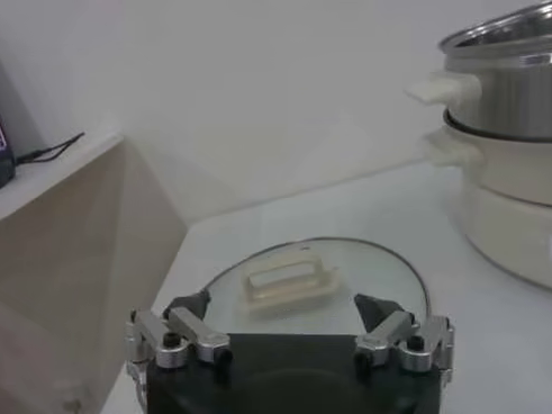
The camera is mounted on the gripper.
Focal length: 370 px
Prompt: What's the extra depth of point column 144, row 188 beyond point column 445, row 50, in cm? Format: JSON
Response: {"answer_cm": 37.3}

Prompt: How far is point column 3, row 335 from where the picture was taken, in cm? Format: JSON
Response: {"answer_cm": 89.7}

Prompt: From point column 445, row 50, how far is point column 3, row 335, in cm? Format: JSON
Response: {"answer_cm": 110.4}

